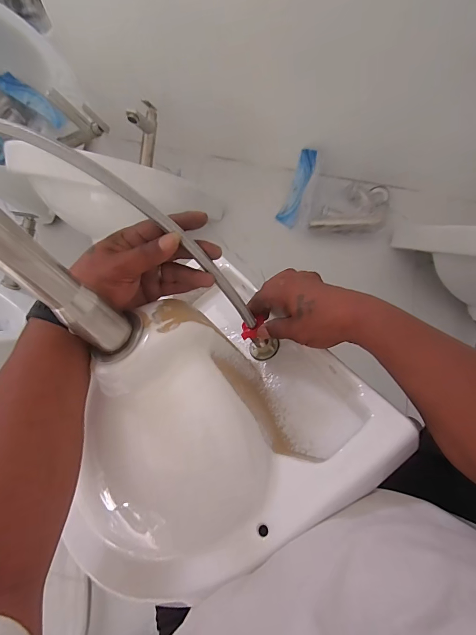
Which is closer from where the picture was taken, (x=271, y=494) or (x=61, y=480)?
(x=61, y=480)

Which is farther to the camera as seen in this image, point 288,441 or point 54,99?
point 54,99

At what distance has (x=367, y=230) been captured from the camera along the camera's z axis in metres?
0.875

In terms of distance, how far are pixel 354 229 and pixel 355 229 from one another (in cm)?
1.1

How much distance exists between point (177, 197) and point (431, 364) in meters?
0.529

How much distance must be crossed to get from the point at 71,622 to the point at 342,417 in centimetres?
65.2

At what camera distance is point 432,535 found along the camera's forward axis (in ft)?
0.917

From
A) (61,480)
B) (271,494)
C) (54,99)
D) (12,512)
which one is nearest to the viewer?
(12,512)

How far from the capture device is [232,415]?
334mm

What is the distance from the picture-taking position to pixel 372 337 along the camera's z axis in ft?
1.099

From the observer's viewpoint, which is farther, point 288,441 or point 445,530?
point 288,441

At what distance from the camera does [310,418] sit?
39.6 cm

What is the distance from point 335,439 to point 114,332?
25.2cm

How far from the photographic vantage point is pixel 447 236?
0.694 metres

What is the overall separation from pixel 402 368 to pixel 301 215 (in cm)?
64.7

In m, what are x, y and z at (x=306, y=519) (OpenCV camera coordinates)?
(0.063, 0.186, 0.314)

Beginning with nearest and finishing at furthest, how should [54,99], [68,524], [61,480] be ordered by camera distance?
[61,480] < [68,524] < [54,99]

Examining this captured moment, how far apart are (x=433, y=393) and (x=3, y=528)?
1.142ft

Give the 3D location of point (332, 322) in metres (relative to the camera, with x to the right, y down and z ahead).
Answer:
(0.095, 0.006, 0.349)

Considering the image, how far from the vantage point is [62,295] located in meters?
0.271

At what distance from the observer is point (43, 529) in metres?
0.260

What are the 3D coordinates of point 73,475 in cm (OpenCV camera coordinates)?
(-14.3, 13.8, 30.2)

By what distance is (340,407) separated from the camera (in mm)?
389
